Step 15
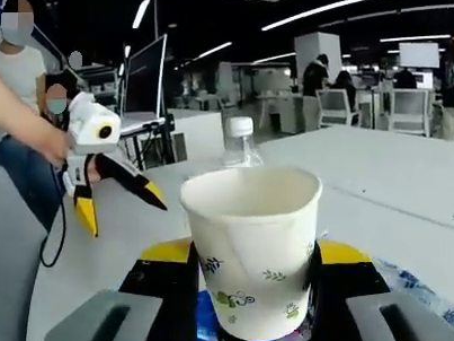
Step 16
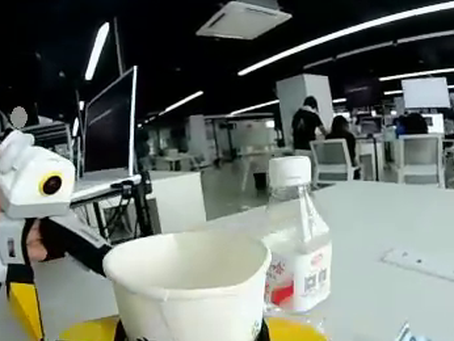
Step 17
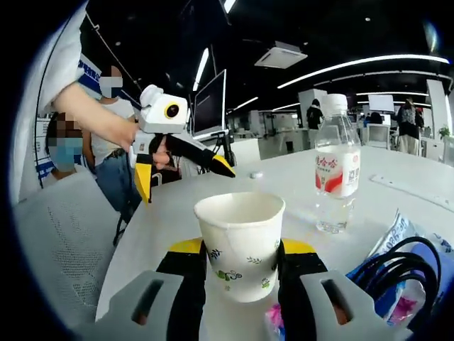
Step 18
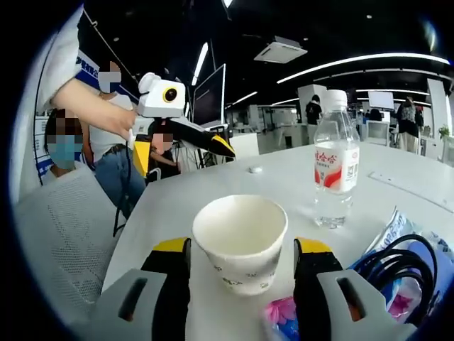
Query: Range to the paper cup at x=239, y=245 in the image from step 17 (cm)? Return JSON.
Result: {"result_cm": 7.8}
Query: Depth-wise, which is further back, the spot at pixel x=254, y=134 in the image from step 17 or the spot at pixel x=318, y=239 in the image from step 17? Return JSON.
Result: {"result": "spot at pixel x=254, y=134 in the image from step 17"}
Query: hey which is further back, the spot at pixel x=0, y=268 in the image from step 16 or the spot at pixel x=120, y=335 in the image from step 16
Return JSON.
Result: {"result": "spot at pixel x=0, y=268 in the image from step 16"}
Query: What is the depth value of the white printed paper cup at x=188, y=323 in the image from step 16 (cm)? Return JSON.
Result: {"result_cm": 7.0}
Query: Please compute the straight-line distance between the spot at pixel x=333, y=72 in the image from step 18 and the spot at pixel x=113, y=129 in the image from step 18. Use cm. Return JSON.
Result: {"result_cm": 585.1}
